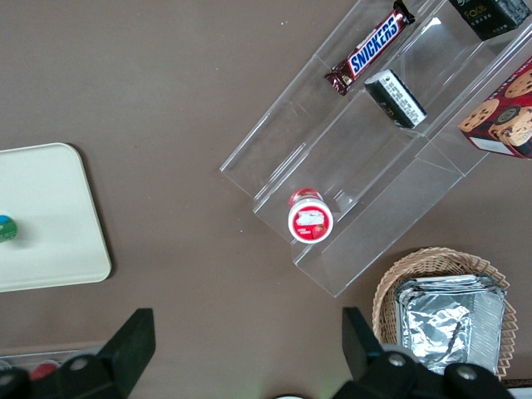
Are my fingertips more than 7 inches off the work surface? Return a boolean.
True

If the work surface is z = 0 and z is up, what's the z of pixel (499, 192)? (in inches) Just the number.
0.0

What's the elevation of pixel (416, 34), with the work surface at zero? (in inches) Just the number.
1.2

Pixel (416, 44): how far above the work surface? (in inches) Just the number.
0.8

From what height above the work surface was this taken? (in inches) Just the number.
21.4

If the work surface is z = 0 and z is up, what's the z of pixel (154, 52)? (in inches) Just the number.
0.0

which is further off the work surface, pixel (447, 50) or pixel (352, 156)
pixel (352, 156)

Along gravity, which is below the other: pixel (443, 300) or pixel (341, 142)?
pixel (443, 300)

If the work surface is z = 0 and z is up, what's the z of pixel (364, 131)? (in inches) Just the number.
3.1

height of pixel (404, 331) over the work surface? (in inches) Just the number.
3.0

